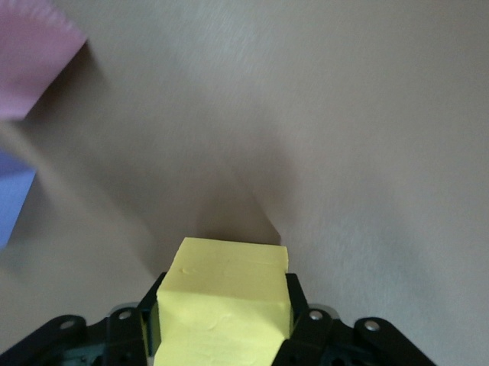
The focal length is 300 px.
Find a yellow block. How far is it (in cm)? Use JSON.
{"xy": [225, 303], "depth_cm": 12.6}
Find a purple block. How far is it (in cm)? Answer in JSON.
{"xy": [17, 174], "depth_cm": 17.2}
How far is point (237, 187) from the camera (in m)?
0.182
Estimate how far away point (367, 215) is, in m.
0.181
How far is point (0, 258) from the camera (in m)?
0.201
